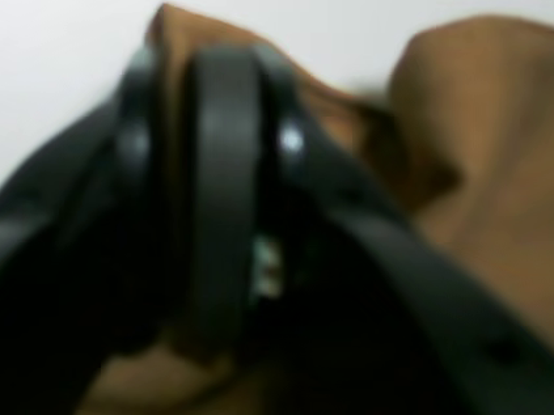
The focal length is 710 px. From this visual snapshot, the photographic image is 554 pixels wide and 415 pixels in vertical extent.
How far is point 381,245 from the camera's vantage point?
0.268ft

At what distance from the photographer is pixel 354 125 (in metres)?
0.131

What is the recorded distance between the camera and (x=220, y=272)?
0.337 feet

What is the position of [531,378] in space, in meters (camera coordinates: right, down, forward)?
(0.022, 0.015, 0.066)

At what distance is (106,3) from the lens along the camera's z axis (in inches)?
4.37

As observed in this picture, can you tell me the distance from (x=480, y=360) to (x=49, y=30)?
0.259ft

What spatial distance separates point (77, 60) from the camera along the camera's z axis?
0.110 m

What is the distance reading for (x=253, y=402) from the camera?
0.117 metres

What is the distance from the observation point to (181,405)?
116mm

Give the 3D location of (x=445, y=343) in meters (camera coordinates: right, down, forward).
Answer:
(0.015, 0.012, 0.069)

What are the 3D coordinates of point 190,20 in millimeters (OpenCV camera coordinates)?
(-15, -32, 116)

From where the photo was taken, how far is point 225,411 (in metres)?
0.116

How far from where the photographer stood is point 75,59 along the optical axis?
0.110 metres
